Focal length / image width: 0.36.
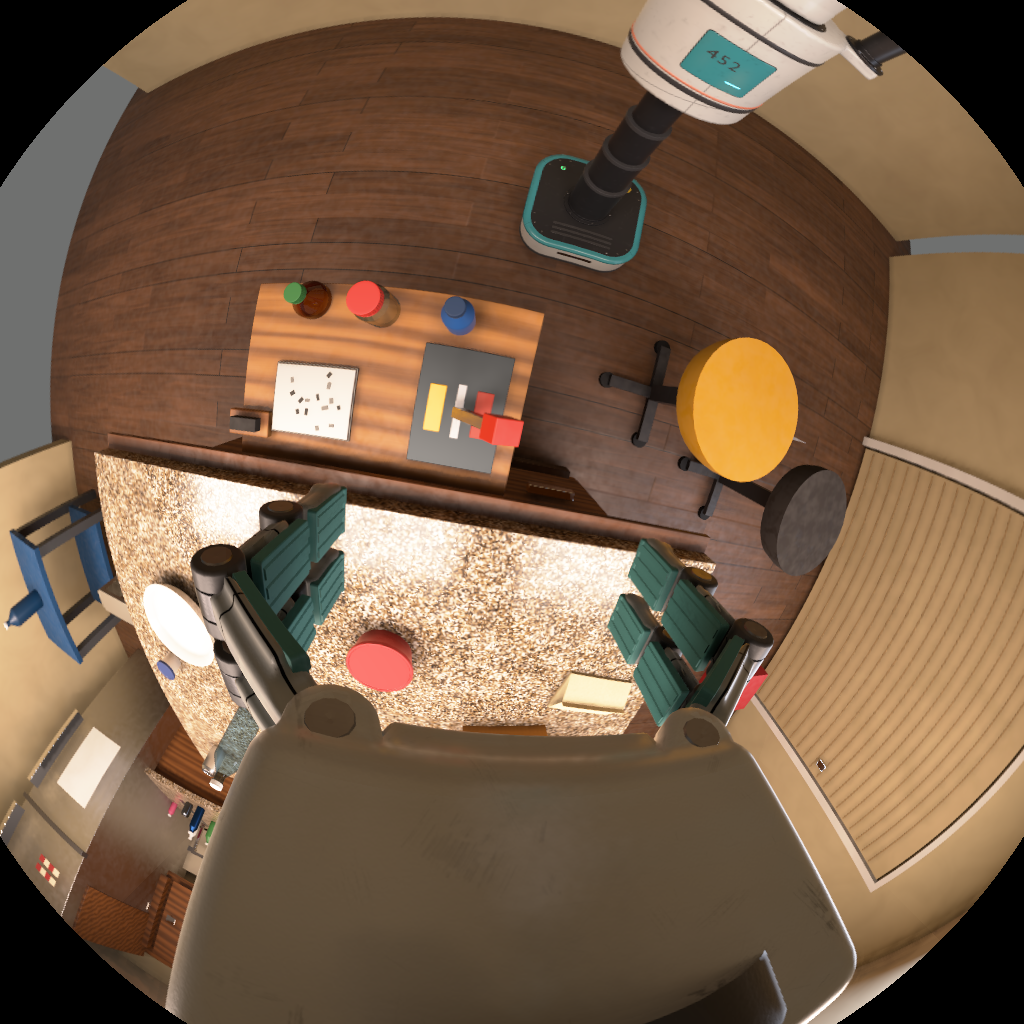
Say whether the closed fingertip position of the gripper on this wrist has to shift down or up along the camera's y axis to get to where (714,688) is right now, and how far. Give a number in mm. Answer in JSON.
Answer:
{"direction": "down", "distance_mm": 17}

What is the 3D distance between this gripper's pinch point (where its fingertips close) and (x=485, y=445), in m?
0.568

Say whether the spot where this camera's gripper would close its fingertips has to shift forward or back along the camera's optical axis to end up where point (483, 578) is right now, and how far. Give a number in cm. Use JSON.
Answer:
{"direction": "forward", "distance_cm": 53.1}

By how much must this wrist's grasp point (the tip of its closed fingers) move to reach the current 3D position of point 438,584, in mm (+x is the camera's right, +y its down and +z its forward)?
(-130, 116, 528)

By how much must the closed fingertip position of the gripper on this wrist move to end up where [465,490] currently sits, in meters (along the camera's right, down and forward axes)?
(-0.078, -0.062, 0.536)

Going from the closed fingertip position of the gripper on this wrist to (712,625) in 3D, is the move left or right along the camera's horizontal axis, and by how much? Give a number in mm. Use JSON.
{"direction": "right", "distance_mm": 69}

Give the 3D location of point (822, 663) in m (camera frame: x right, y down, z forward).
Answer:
(2.179, 1.063, 1.751)

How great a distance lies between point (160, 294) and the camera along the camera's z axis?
41.55 inches

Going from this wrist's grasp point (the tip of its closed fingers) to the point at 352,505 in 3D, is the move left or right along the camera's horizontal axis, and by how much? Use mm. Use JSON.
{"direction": "left", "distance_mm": 274}

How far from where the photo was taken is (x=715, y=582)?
11.6cm

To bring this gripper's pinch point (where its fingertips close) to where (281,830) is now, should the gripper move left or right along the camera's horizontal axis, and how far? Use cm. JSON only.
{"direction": "left", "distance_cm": 1.6}

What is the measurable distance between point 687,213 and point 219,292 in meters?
2.291

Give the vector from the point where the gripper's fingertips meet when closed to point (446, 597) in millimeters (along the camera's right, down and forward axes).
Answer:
(-118, 144, 540)

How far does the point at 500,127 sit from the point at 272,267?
4.023 ft

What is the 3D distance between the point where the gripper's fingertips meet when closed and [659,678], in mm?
80

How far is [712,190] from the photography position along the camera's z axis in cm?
113.2

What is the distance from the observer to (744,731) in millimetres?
2323

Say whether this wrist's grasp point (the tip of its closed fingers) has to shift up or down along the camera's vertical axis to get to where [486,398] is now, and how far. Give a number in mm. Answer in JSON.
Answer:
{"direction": "up", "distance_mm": 233}

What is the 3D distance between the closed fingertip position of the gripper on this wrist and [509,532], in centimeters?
50.1

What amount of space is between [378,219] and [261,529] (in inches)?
67.29
